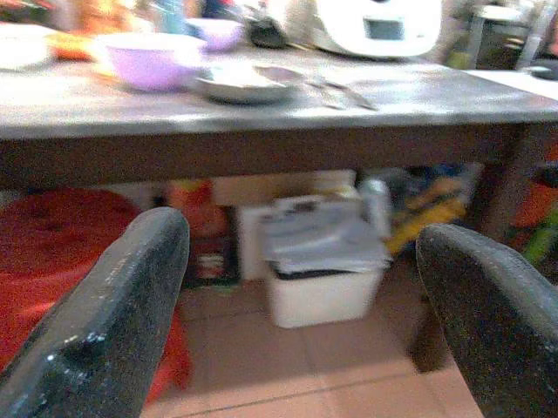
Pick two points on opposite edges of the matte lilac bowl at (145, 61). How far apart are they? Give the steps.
Physical span: about 12.8 cm
Edges: (111, 61), (202, 61)
Apparent span = 202 - 111 = 91 px
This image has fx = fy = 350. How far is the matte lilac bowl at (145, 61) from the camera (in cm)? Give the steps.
Depth = focal length * physical span / apparent span = 350 * 12.8 / 91 = 49.2 cm
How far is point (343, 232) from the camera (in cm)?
99.4
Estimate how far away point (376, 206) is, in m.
1.094
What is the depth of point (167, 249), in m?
0.082
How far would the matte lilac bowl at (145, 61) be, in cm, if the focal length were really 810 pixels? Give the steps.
Depth = focal length * physical span / apparent span = 810 * 12.8 / 91 = 113.9 cm
